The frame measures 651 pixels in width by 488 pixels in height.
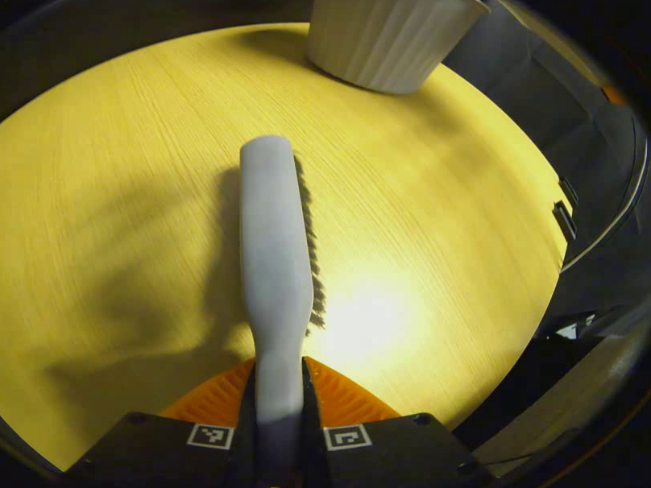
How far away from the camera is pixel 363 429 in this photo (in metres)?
0.07

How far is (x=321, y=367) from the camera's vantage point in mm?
122

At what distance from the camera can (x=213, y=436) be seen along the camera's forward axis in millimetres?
57

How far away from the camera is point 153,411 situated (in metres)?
0.11

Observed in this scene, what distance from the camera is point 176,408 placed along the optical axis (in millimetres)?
71

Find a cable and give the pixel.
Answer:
(615, 223)

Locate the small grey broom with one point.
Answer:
(271, 250)

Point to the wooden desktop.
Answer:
[89,217]

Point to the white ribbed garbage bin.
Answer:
[391, 19]

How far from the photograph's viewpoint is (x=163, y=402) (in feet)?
0.39
